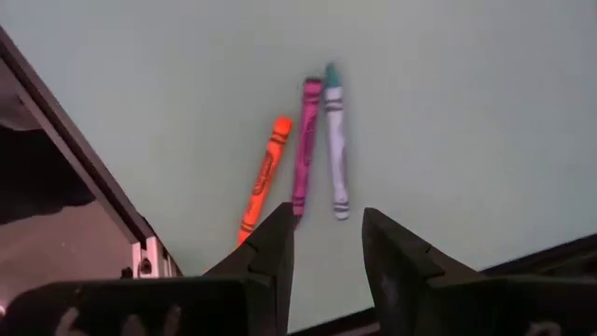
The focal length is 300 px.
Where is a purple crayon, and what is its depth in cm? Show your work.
Location: (312, 88)
Opposite edges: (294, 215), (314, 78)
Apparent size = √((314 - 294)² + (215 - 78)²) = 138 px
True size ≈ 7.5 cm
Depth = focal length · true size / apparent size = 300 · 7.5 / 138 = 16.3 cm
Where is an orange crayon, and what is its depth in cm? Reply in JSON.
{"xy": [283, 125], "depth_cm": 15.8}
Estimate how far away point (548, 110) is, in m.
0.150
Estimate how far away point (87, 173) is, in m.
0.178
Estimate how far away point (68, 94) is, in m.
0.167
